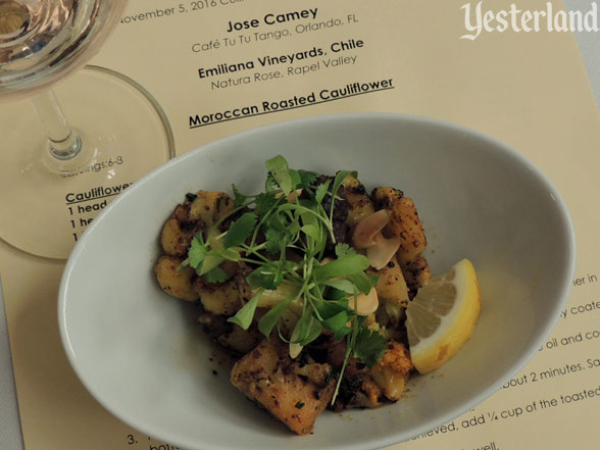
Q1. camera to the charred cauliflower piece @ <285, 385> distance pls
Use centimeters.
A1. 32.2 cm

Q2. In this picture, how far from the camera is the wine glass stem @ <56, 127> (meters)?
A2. 0.376 m

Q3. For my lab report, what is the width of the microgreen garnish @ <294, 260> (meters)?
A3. 0.063 m

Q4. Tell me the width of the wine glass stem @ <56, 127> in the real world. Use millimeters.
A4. 9 mm

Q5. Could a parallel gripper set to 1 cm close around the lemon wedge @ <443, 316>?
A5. no

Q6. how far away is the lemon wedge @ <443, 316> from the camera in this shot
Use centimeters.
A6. 33.5 cm

